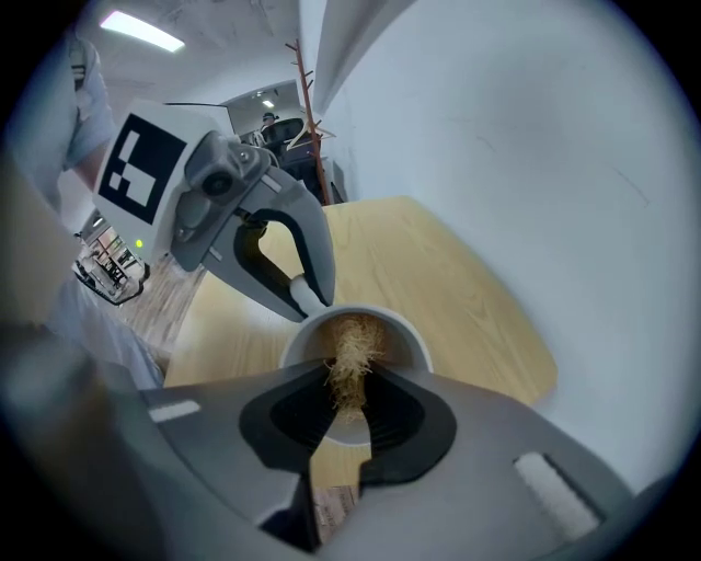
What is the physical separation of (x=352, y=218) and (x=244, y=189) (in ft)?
1.172

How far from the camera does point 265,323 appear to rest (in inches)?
9.13

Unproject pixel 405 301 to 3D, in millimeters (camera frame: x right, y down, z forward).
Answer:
(80, 37, 245)

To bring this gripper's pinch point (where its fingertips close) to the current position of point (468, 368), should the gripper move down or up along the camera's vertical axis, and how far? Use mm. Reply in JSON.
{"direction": "down", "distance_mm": 62}

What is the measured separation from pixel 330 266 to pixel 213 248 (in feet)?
0.304

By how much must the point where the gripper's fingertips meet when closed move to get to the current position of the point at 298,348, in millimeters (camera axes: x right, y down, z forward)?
(-31, -3, 1)

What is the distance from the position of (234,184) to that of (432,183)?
451 mm

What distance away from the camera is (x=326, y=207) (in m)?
0.489

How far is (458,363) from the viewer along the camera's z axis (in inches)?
6.91

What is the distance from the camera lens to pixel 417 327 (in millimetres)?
216

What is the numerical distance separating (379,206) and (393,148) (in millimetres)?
271

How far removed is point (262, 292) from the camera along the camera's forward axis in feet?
0.396

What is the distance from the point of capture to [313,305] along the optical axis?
0.128 m

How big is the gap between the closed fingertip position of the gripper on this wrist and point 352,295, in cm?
15.7

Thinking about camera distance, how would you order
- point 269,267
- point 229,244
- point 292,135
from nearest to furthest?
point 229,244, point 269,267, point 292,135

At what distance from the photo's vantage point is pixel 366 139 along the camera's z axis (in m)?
0.712

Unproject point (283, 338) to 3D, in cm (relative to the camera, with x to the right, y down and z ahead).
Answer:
(-9.9, 8.5, 21.5)

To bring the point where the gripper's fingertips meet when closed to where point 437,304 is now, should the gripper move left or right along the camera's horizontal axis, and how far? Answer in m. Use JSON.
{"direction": "right", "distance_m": 0.136}

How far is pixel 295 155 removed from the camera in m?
1.082

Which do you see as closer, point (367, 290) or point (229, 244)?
point (229, 244)

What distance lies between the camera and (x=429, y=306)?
236mm

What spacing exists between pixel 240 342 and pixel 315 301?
0.593ft

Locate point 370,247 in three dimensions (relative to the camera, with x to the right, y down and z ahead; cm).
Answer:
(3.6, -6.4, 33.9)

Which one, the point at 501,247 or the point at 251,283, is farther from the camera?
the point at 501,247

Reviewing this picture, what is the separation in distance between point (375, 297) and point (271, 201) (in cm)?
19.7

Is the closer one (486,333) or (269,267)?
(269,267)

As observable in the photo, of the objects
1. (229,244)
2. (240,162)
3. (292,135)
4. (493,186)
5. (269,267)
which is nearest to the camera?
(240,162)
